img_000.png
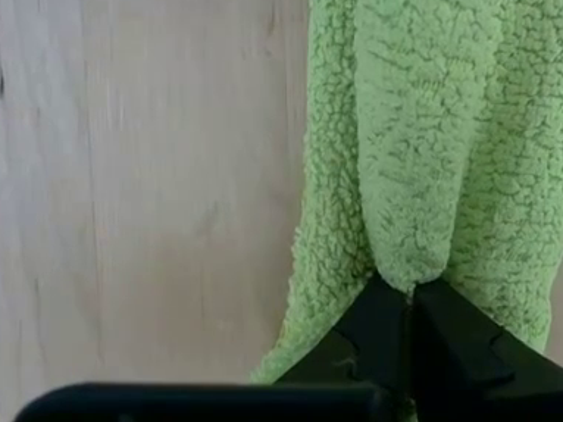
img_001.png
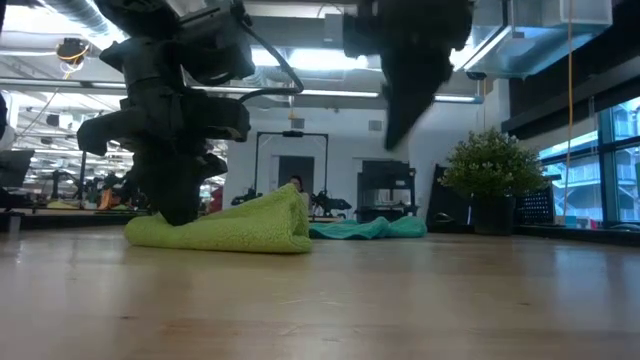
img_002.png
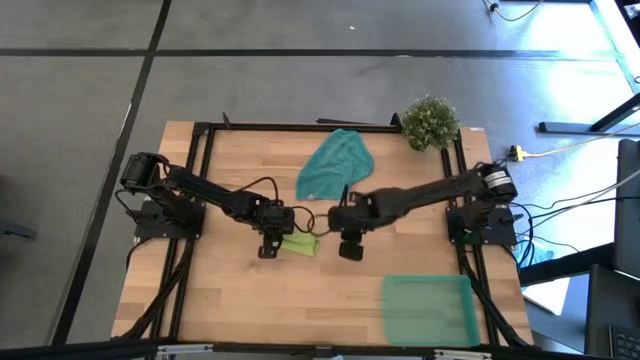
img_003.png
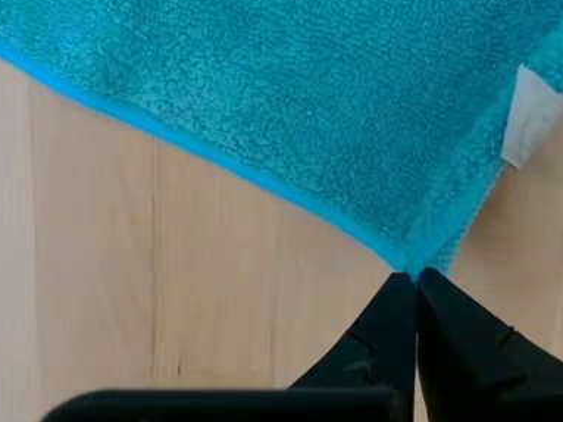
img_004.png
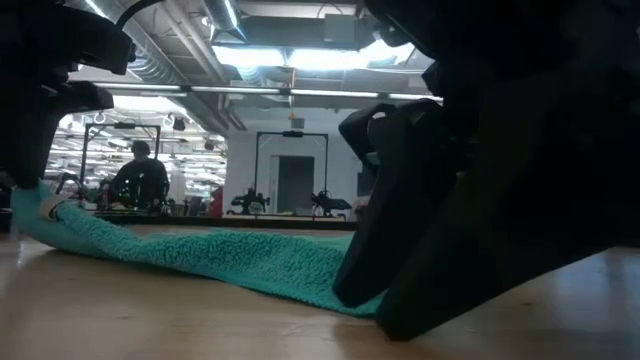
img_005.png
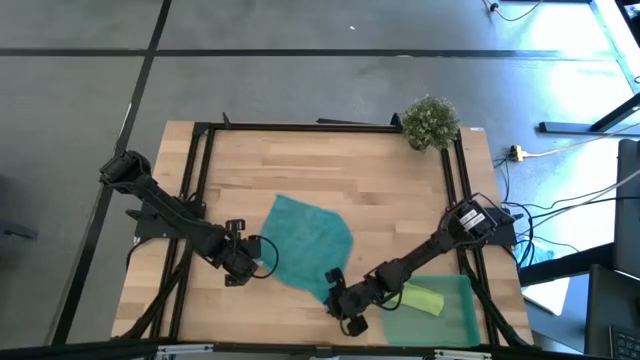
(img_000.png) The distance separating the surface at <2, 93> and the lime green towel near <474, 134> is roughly 9.9 centimeters.
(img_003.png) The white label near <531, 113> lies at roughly 12.5 centimeters from the camera.
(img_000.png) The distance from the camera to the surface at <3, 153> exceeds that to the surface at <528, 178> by 2.2 centimeters.
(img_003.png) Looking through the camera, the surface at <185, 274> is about 17.2 centimeters away.
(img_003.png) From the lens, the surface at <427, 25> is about 13.2 centimeters away.
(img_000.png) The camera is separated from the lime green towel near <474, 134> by 8.9 centimeters.
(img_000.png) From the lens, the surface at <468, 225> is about 9.2 centimeters away.
